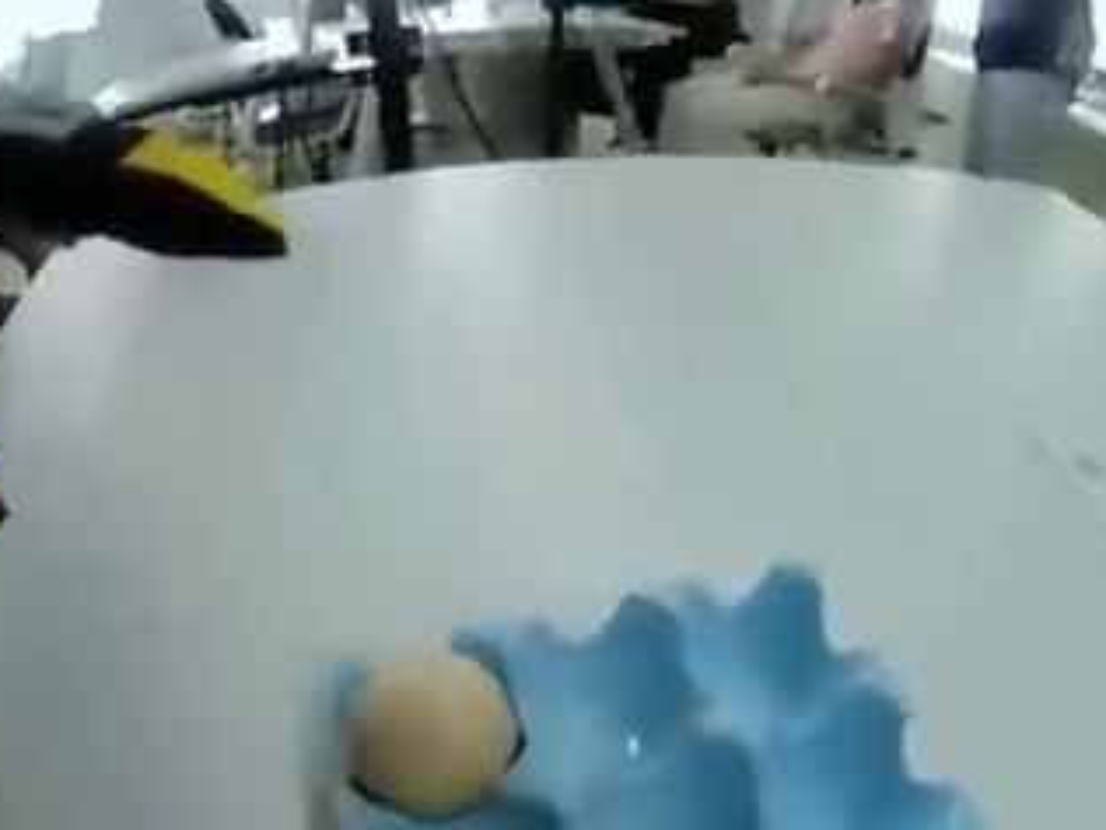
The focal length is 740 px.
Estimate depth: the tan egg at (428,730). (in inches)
6.0 in
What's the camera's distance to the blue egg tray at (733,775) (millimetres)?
157 mm
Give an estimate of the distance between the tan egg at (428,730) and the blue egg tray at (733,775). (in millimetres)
72 mm
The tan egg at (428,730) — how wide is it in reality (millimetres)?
41 mm
